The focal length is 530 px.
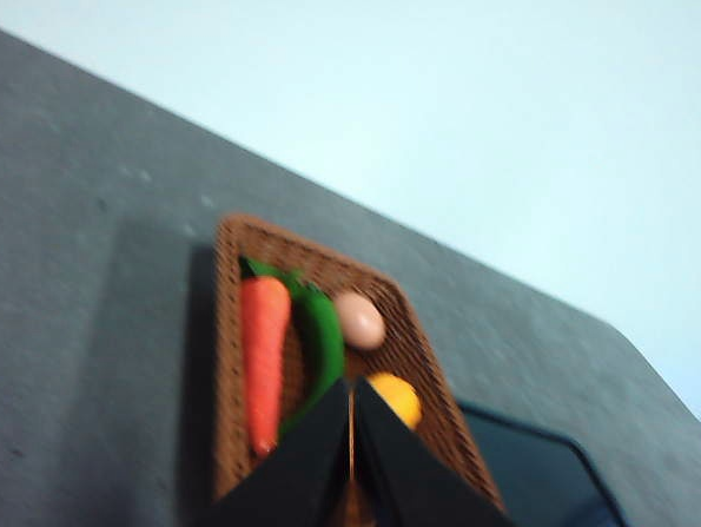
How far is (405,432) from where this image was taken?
0.094 meters

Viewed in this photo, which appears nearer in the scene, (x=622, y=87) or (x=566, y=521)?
(x=566, y=521)

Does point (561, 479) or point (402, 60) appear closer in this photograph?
point (561, 479)

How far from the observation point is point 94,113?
58.4 centimetres

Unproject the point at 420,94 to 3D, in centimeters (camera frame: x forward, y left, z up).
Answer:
(76.4, -9.9, 24.1)

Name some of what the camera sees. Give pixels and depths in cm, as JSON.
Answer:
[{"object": "green vegetable", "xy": [321, 340], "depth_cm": 41.6}, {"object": "orange-red carrot", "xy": [263, 351], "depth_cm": 36.5}, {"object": "peach-coloured round fruit", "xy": [361, 320], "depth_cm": 46.6}]

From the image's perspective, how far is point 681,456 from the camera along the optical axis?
0.802 meters

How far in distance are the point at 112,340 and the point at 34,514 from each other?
0.413ft

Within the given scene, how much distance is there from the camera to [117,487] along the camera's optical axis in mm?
281

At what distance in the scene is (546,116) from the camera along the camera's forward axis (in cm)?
81.9

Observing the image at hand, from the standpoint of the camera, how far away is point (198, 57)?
676mm

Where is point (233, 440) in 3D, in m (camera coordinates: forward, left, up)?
(0.267, 0.058, -0.088)

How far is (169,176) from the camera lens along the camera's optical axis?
0.572 metres

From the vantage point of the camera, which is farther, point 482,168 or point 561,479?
point 482,168

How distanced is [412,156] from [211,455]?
1.960 feet

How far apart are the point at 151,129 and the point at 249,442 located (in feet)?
1.460

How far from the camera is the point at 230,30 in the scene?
0.663 metres

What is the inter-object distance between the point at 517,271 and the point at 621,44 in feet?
1.367
